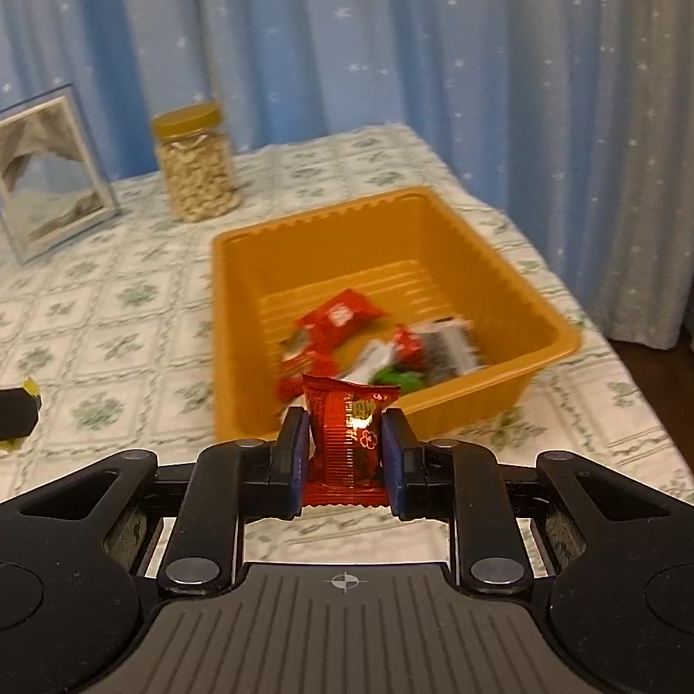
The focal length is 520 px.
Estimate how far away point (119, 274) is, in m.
0.574
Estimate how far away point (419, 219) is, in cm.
49.0
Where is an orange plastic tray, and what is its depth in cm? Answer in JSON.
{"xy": [405, 249], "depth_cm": 50.1}
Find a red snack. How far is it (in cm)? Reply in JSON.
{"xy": [343, 409], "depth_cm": 13.9}
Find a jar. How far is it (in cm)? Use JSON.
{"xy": [192, 146], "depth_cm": 62.5}
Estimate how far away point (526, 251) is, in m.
0.490
